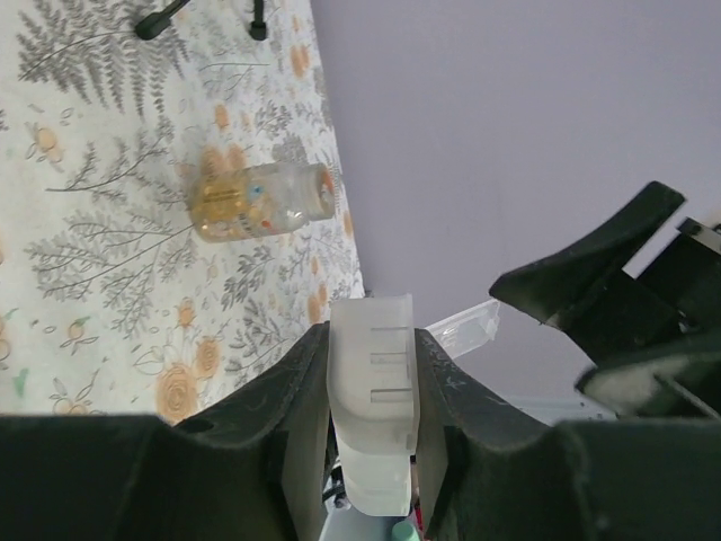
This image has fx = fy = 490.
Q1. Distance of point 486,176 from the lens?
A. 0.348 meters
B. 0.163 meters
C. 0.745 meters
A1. C.

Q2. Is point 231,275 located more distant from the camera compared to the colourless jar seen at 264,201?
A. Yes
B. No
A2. A.

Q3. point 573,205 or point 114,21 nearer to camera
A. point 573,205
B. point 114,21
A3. B.

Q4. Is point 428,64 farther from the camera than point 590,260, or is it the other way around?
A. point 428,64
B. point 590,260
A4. A.

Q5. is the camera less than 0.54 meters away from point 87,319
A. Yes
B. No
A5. A.

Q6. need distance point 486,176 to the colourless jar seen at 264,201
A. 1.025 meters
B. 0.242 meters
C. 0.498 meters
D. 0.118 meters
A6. C.

